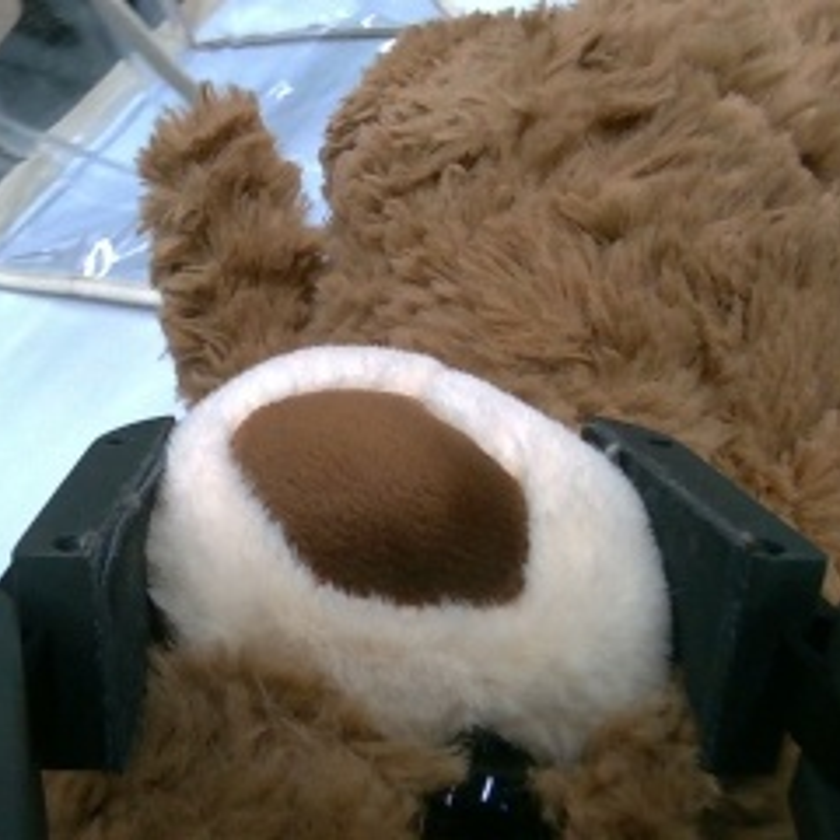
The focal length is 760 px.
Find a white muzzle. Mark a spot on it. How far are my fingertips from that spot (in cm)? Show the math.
Where the fingertips would meet: pixel (376, 470), depth ≈ 11.4 cm
White muzzle: pixel (383, 526), depth ≈ 7.9 cm
Ahead = object depth - fingertip depth = 7.9 - 11.4 = -3.5 cm
Right of the fingertips ≈ -0.2 cm
Down from the fingertips ≈ 0.4 cm
Total distance = sqrt(ahead^2 + right^2 + down^2) = sqrt((-3.5)^2 + (-0.2)^2 + 0.4^2) = 3.5 cm
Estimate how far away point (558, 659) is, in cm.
7.5
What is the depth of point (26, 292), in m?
0.409
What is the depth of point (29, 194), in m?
0.460
